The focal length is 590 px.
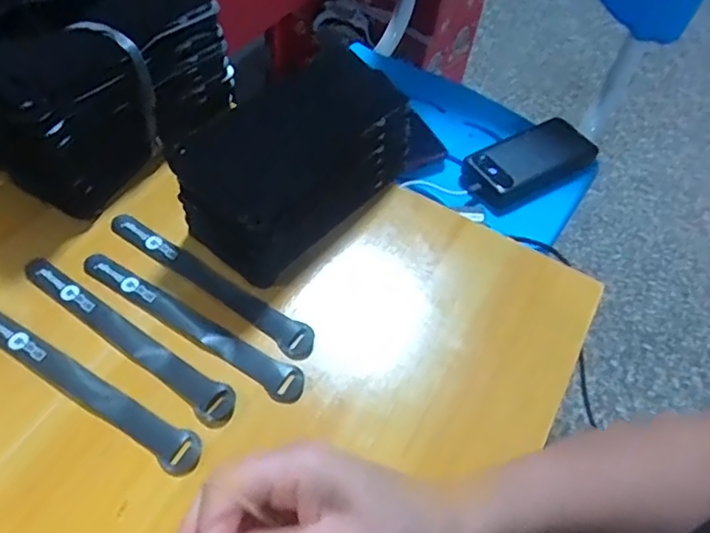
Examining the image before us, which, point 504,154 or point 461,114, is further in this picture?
point 461,114

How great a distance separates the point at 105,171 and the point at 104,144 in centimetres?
2.2

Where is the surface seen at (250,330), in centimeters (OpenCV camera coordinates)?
(-7.9, 4.8, 44.9)

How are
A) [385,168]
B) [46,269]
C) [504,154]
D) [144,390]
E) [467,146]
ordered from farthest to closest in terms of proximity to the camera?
[467,146]
[504,154]
[385,168]
[46,269]
[144,390]

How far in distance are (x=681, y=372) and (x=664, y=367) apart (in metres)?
0.045

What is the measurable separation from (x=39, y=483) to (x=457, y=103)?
65.8 cm

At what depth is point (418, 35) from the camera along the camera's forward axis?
1.215m

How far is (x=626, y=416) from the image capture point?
106.8cm

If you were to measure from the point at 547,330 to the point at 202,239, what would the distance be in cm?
31.5

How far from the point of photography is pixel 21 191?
52.7cm

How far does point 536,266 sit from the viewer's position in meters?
0.533

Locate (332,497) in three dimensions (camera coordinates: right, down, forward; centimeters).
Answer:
(-0.9, 9.6, 25.1)

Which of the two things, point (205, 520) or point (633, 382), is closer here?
point (205, 520)

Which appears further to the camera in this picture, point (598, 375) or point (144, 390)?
point (598, 375)

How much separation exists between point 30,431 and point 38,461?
2.4cm

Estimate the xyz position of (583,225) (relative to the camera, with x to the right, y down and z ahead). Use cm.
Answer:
(53.7, -9.6, 137.8)

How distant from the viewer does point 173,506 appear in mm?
375

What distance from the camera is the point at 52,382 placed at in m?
0.418

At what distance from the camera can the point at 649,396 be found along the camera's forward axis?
1111 millimetres

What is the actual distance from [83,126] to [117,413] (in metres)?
0.226

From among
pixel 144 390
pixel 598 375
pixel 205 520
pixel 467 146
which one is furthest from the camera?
pixel 598 375

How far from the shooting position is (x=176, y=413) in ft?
1.347

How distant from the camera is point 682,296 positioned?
1341 millimetres
